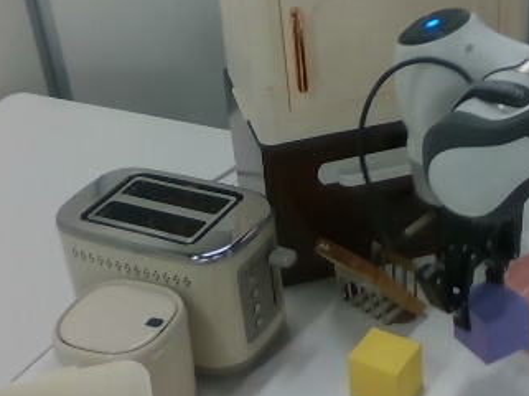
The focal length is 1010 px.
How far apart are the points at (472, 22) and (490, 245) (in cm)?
25.9
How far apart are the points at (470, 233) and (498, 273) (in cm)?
11.6
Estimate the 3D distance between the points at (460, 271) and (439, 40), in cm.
27.2
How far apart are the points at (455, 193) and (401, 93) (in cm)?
14.0
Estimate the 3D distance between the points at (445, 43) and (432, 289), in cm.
27.1
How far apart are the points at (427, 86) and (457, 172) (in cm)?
11.7
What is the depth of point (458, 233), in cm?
99.9
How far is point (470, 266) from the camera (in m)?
1.035
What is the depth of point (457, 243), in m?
1.007
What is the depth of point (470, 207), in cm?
82.5
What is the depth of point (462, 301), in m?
1.058
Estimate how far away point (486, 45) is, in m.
0.874
